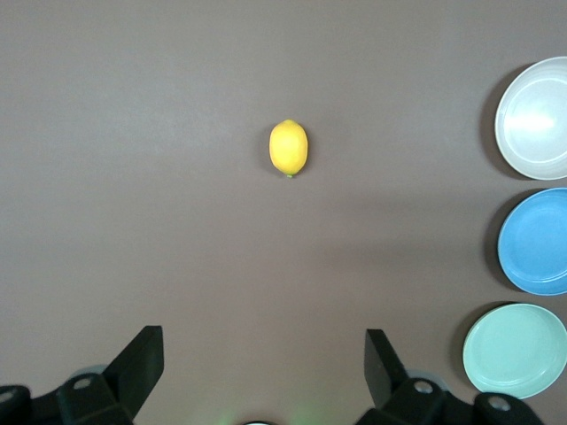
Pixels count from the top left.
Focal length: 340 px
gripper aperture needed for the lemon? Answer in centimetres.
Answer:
about 5.9 cm
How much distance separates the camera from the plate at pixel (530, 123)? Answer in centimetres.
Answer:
about 58.4 cm
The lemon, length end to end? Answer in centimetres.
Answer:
about 9.1 cm
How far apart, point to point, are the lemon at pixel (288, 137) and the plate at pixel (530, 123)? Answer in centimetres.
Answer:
about 42.0 cm
